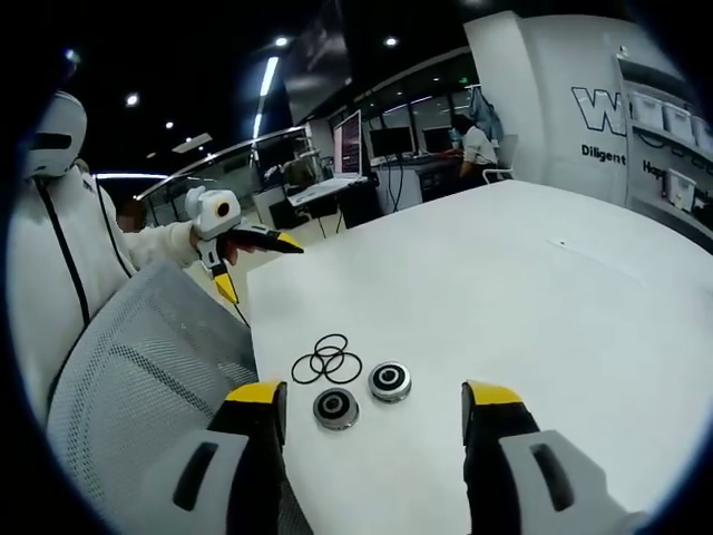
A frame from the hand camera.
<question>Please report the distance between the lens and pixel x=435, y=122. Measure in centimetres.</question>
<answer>Somewhere near 329.0 centimetres.</answer>
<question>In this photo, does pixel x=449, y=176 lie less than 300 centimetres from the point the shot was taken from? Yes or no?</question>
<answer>Yes</answer>
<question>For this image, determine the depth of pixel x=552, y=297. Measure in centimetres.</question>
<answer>Approximately 26.3 centimetres.</answer>
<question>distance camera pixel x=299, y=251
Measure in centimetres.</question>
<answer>Looks like 37.4 centimetres.</answer>
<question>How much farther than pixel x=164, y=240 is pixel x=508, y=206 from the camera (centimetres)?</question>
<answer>28.1 centimetres, approximately.</answer>
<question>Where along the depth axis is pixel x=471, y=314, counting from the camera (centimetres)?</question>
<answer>Roughly 28.2 centimetres from the viewpoint.</answer>
